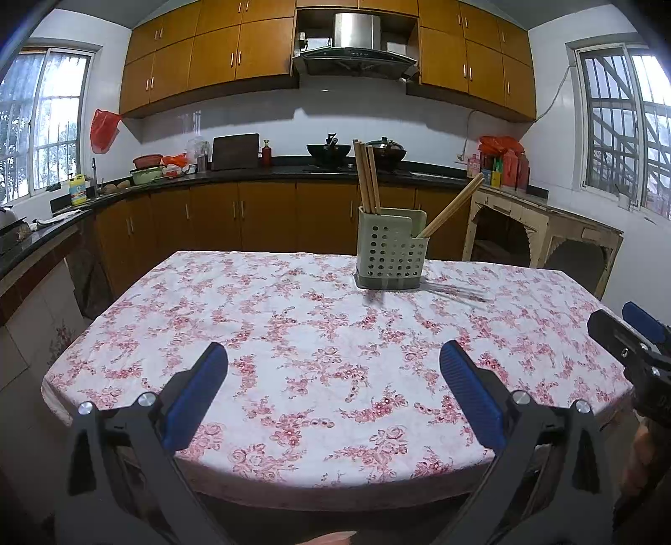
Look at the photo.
1. What is the depth value of the spot at (516, 128)? Use a full sentence.
The picture puts the spot at (516, 128) at a depth of 167.0 centimeters.
2. Could you estimate how far the spot at (492, 406) is from the camera? Use a full sentence.
The picture puts the spot at (492, 406) at a depth of 6.7 centimeters.
3. camera distance: the spot at (172, 224) less than the spot at (379, 313)?
Nope.
4. Of the spot at (135, 177) and the spot at (328, 398), which one is farther from the camera? Use a full sentence.
Looking at the spot at (328, 398) and the spot at (135, 177), the one further back is the spot at (135, 177).
5. distance from camera to the spot at (496, 295)? Use a full sentence.
Along the camera's viewing axis, the spot at (496, 295) is 47.9 centimeters out.
6. What distance is there between the spot at (328, 398) and the spot at (135, 177)? Use a full sentence.
The 3D distance between the spot at (328, 398) and the spot at (135, 177) comes to 244.3 centimeters.
